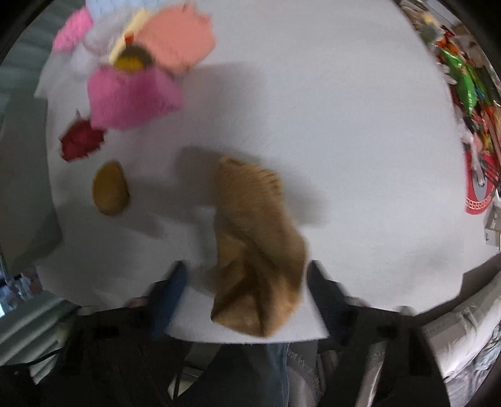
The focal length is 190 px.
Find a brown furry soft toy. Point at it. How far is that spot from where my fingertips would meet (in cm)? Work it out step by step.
Where the fingertips would meet: at (247, 266), depth ≈ 12.9 cm
Brown furry soft toy: at (254, 225), depth ≈ 12.0 cm
Ahead = object depth − fingertip depth = 12.0 − 12.9 = -0.9 cm
Right of the fingertips ≈ 0.4 cm
Down from the fingertips ≈ -2.9 cm
Straight-line distance = √(ahead² + right² + down²) = √((-0.9)² + 0.4² + (-2.9)²) = 3.1 cm
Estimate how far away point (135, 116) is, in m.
0.12
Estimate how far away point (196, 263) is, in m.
0.16
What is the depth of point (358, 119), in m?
0.13
